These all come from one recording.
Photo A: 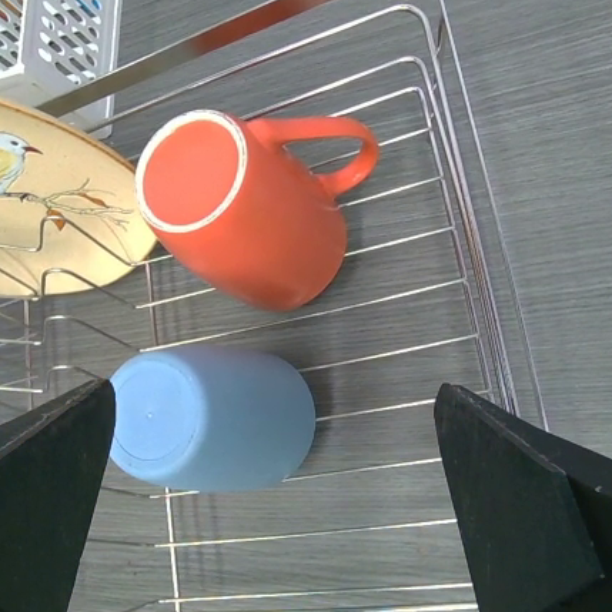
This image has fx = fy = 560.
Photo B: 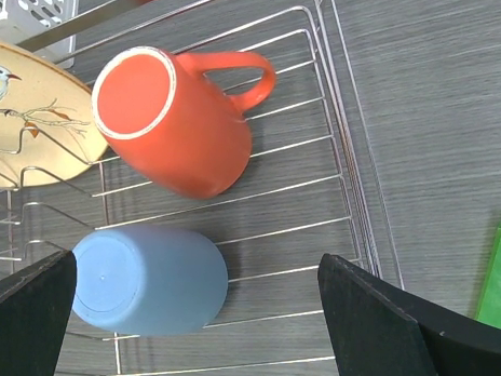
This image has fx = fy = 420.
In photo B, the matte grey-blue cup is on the left.
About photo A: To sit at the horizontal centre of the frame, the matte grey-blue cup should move right.
